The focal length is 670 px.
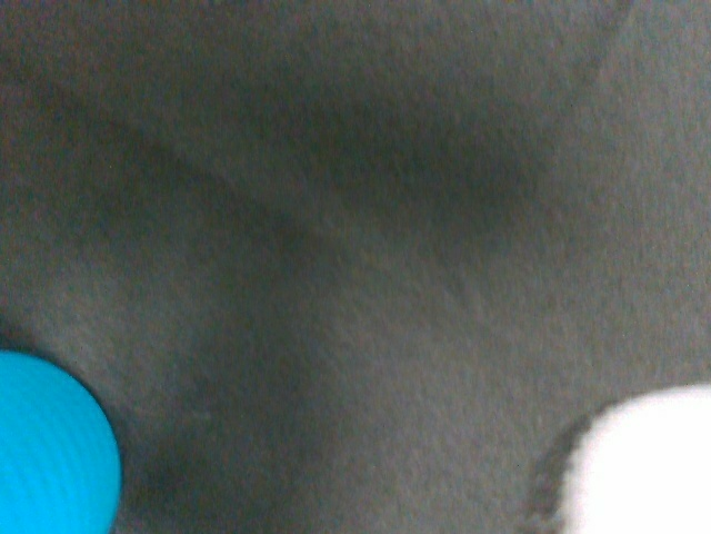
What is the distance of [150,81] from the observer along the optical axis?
6.61 inches

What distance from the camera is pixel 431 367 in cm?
16.7

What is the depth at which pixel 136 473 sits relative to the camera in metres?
0.168

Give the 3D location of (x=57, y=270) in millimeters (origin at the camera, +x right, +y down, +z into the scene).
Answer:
(-74, 1, 169)

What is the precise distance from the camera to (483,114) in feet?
0.544

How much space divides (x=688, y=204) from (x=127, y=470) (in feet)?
0.497

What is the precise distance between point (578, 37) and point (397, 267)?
2.79 inches

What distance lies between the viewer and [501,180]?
6.53 inches

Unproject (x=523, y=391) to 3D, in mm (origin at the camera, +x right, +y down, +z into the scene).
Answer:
(41, 30, 166)

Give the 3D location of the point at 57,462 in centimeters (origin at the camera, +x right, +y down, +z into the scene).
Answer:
(-6.0, 3.9, 13.6)

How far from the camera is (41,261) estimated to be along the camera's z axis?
169mm

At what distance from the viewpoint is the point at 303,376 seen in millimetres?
167

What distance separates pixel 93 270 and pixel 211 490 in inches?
2.42

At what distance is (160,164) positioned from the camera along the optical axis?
168 mm

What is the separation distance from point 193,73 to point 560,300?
0.348ft

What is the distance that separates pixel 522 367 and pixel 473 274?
0.085 ft

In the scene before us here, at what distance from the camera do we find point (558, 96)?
165mm
